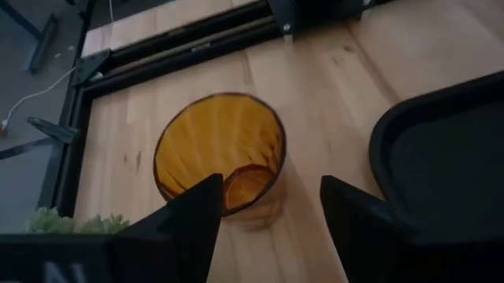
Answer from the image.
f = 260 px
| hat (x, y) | can't see any hat |
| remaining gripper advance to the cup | 10.9 cm |
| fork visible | false |
